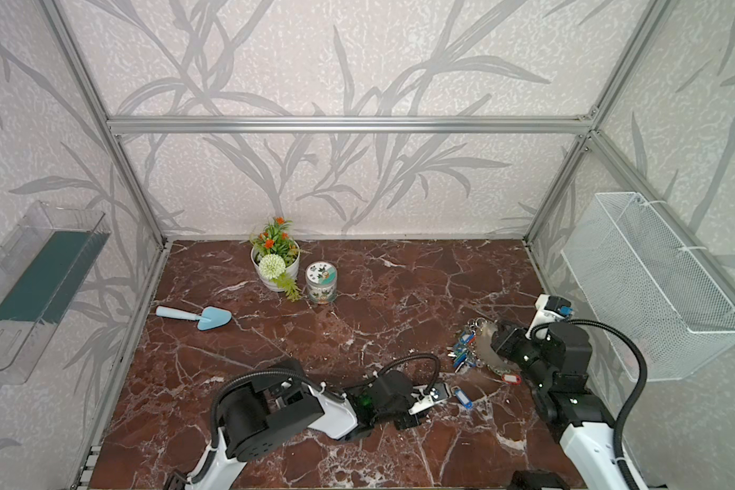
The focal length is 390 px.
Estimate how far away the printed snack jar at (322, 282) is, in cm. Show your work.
True span ≈ 11.4 cm
Edges: (322, 261), (322, 303)
Span in pixels = 303 - 261 = 42 px
Depth = focal length × true span / span in pixels = 390 × 11.4 / 42 = 105.9 cm
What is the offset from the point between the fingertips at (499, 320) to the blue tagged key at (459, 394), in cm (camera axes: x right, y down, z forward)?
-5.5, 18.3, 8.9
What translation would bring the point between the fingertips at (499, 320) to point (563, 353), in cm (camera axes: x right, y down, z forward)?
0.0, 2.2, -22.3
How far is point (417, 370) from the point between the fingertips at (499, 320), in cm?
24.0
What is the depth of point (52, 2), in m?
0.761
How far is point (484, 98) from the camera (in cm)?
95.0
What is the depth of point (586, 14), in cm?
81.1
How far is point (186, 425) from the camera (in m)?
0.868
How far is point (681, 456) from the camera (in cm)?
75.6
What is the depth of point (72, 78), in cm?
86.0
